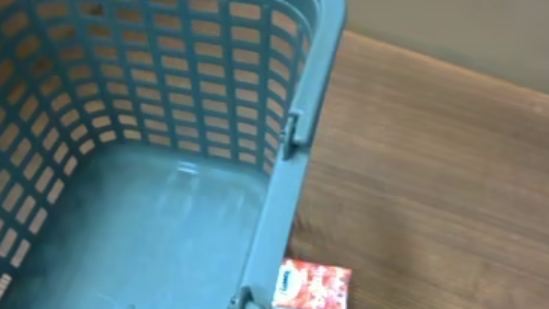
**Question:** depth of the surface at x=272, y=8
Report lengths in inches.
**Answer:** Around 14.9 inches

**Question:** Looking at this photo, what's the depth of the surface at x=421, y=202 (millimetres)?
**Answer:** Around 559 millimetres

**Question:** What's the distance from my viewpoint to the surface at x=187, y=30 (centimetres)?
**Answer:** Around 41.4 centimetres

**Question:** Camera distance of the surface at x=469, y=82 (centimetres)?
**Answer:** Around 67.0 centimetres

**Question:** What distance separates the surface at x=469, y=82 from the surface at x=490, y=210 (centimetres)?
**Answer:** Around 20.3 centimetres

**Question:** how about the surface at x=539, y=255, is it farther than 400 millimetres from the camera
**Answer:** Yep

